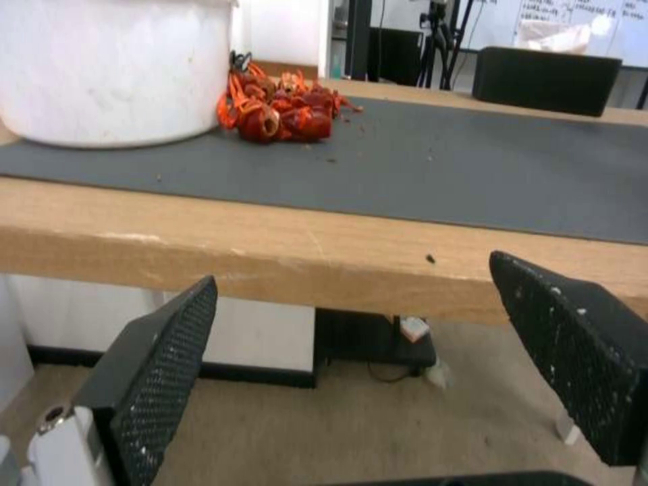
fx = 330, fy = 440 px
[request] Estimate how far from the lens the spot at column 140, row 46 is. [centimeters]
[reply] 23.4 centimeters
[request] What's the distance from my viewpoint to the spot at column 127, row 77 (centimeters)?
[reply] 23.8 centimeters
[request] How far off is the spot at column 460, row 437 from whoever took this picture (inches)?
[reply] 39.9 inches
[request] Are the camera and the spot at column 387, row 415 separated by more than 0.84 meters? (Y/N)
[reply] Y
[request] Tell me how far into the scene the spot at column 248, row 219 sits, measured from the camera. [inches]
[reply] 7.6 inches
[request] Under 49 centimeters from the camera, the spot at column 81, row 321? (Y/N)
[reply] N
